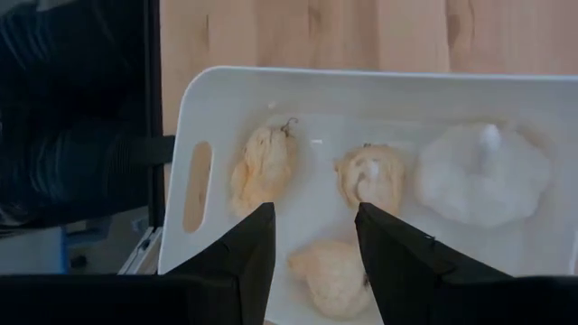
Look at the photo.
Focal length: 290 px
Which is nearest the camera out of point (351, 292) and point (239, 262)?
[A] point (351, 292) [B] point (239, 262)

B

closer to camera: point (377, 65) or point (517, 122)?
[A] point (377, 65) [B] point (517, 122)

B

What is the distance between the camera and the white tray at (379, 99)?
[A] 0.036m [B] 0.063m [C] 0.112m [D] 0.199m

D

Measure the straight-line distance from point (407, 311) to the white tray at (379, 99).
[A] 0.085m [B] 0.155m

B

Need the camera-distance difference: point (9, 125) minus point (327, 278).
[A] 0.336m [B] 0.719m [C] 1.542m

A

Estimate how far from the lens point (407, 311) is.
[A] 0.213m [B] 0.121m [C] 0.069m

C

